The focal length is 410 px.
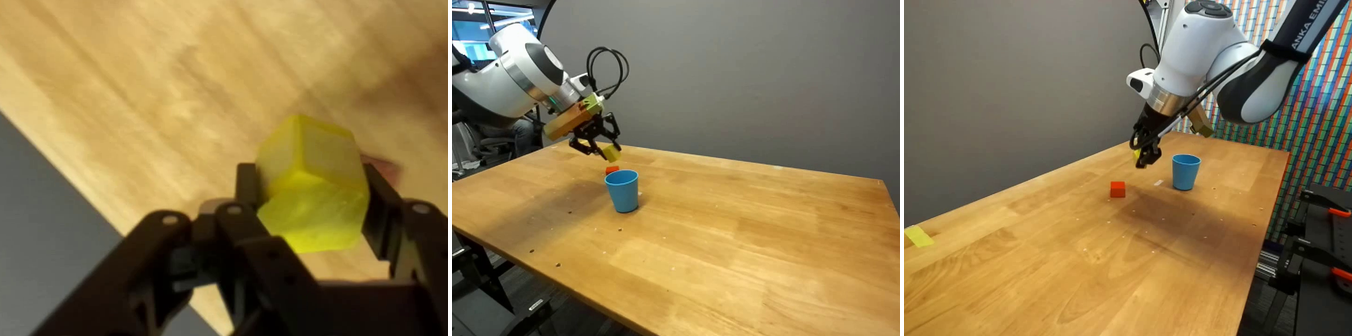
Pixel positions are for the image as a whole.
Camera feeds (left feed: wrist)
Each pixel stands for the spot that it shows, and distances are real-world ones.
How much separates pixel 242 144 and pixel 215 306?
197 millimetres

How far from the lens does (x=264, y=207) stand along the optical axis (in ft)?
0.481

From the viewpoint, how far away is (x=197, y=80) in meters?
0.284

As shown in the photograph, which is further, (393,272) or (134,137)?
(134,137)

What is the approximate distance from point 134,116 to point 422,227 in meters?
0.260

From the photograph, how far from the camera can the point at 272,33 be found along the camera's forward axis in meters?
0.240

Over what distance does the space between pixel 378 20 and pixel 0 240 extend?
0.572 m

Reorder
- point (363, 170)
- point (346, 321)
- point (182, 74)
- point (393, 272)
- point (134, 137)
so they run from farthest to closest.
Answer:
point (134, 137)
point (182, 74)
point (363, 170)
point (393, 272)
point (346, 321)

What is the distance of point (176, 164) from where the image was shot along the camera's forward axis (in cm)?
33.7

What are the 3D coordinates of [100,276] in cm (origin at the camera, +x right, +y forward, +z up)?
(-2.8, 9.5, -2.5)

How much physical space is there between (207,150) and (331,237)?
17.2cm

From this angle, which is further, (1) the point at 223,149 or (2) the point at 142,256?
(1) the point at 223,149

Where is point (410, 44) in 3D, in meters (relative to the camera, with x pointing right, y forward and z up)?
(0.096, 0.207, 0.063)

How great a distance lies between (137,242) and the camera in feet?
0.353

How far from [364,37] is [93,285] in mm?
188

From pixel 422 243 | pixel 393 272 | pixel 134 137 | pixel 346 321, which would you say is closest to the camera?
pixel 346 321

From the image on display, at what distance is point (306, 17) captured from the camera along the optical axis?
0.741 feet

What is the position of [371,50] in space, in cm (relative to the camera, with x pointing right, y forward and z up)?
(7.9, 21.7, 6.3)

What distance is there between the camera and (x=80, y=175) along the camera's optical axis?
41.3cm

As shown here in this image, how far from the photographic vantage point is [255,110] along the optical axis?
0.273 m

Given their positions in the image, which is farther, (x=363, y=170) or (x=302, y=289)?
(x=363, y=170)

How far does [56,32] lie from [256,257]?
298 mm

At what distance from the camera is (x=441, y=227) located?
114 millimetres
